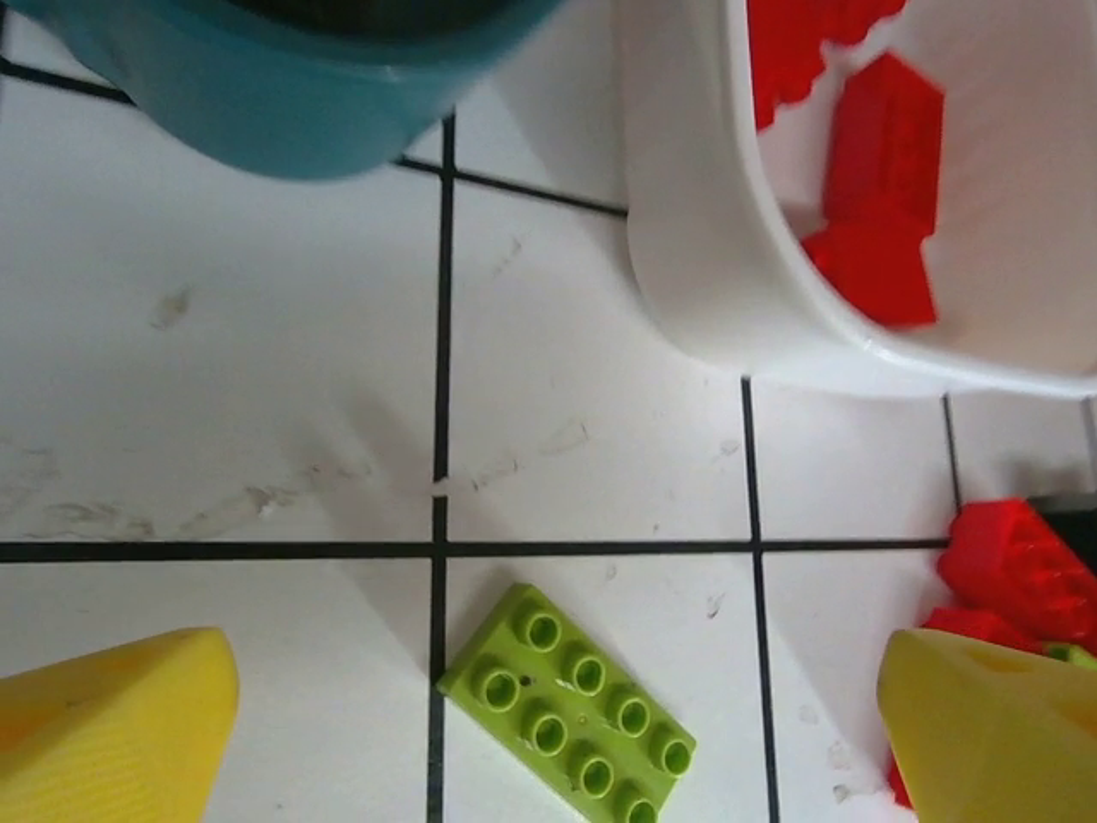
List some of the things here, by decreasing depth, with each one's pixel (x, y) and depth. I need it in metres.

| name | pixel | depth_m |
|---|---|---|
| red toy brick | [885, 162] | 0.228 |
| red toy brick | [1001, 558] | 0.220 |
| red toy brick | [787, 60] | 0.202 |
| red toy brick | [880, 270] | 0.201 |
| green toy brick | [528, 676] | 0.157 |
| white plastic bin | [719, 206] | 0.152 |
| teal bowl | [245, 90] | 0.113 |

